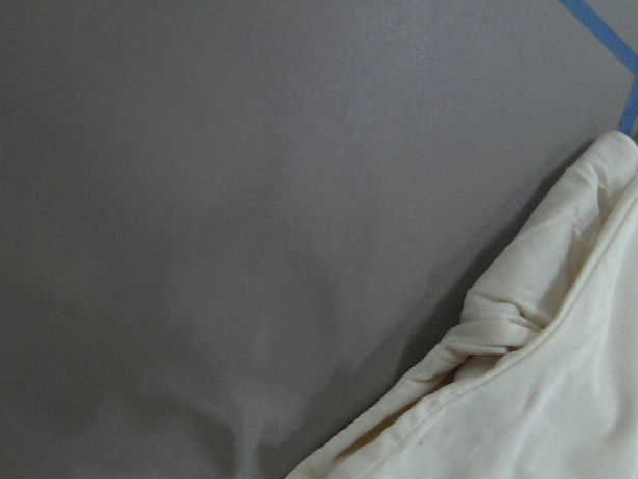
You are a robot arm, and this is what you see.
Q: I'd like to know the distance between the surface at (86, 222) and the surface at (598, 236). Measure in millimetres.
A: 206
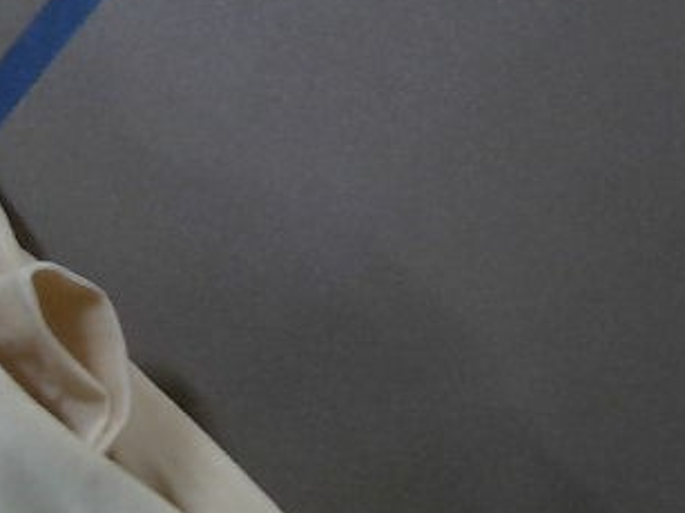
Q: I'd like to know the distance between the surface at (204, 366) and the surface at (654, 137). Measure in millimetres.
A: 93
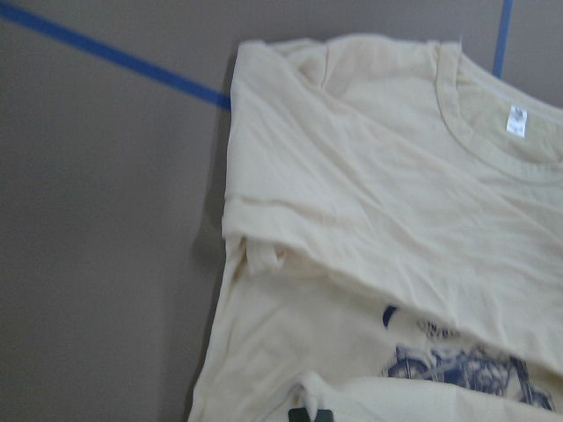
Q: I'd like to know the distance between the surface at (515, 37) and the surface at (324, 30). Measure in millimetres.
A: 195
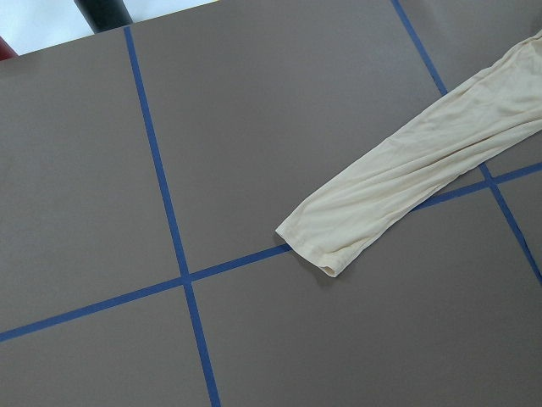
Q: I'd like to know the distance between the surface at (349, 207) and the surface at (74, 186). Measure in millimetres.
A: 360
